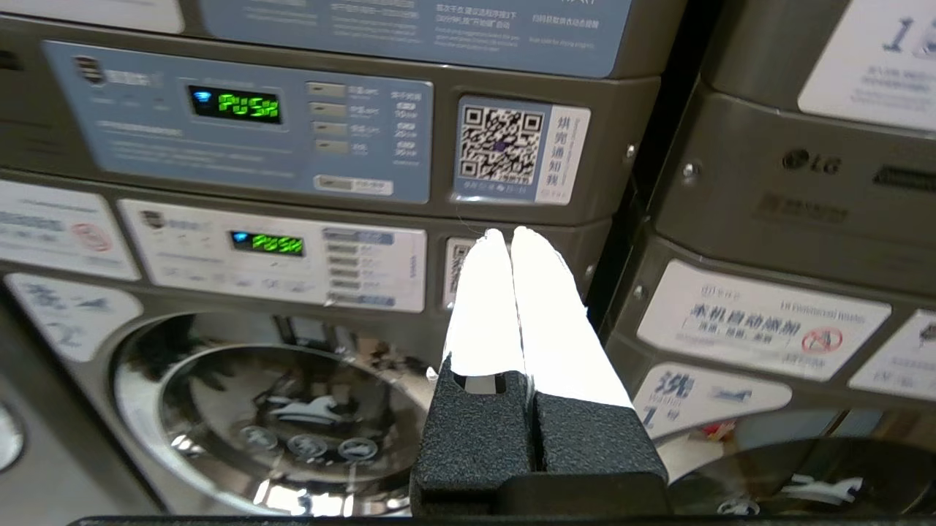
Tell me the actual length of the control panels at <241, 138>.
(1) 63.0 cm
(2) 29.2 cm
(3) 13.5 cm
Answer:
2
